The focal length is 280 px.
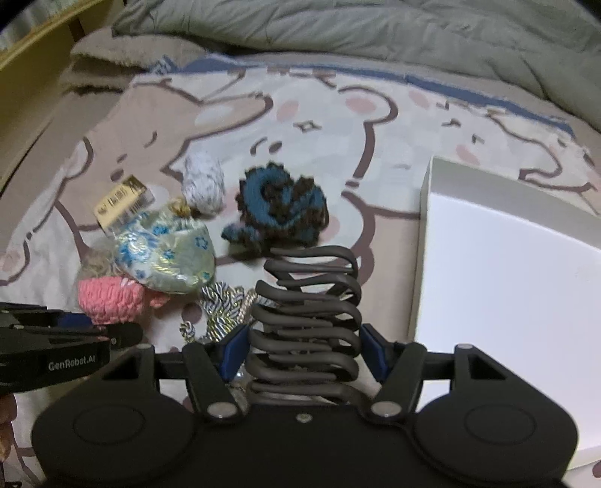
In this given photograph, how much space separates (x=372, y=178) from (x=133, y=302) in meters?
0.26

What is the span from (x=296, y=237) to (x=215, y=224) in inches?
3.68

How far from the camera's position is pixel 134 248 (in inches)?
7.08

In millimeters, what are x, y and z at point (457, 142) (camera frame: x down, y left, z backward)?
(-164, -209, -323)

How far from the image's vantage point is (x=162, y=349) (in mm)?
211

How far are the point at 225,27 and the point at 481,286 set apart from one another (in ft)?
2.22

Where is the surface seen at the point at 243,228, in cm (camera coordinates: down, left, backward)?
(-2.6, 5.1, -21.9)

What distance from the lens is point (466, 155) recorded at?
311mm

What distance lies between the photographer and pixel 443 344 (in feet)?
0.66

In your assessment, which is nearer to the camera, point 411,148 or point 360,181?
point 360,181

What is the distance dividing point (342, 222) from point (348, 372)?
168 mm

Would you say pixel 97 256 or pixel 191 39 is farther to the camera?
pixel 191 39

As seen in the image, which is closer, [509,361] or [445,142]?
[509,361]

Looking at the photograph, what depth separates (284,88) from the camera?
37.6 cm

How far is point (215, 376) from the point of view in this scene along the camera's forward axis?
0.07 metres

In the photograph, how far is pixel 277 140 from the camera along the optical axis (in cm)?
32.4

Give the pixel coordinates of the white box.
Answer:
[422,240]

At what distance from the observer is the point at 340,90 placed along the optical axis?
372 millimetres
